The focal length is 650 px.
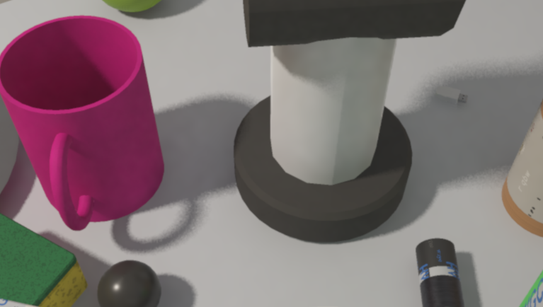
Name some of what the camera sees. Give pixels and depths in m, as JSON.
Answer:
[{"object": "ball", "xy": [129, 291], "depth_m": 0.395}, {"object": "battery", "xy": [439, 281], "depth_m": 0.413}, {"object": "mug", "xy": [89, 134], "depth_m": 0.402}]

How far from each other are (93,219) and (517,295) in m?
0.30

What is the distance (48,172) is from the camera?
435 millimetres

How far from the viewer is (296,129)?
0.42 m

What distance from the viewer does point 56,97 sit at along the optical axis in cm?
48.1

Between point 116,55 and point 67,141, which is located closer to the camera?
point 67,141

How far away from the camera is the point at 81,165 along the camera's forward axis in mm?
421

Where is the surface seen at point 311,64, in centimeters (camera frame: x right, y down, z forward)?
(2.3, -5.0, 36.8)

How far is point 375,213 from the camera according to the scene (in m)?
0.45

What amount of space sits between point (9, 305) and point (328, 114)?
8.47 inches

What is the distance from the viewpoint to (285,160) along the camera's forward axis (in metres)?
0.45

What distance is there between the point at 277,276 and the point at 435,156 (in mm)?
163

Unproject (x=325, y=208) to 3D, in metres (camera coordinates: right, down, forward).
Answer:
(0.036, 0.037, 0.437)

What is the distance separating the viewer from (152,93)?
1.820ft

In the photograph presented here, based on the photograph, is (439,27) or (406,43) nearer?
(439,27)

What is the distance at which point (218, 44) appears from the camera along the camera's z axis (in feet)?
1.95

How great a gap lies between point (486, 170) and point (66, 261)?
31.3 cm

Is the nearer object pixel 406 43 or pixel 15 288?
pixel 15 288
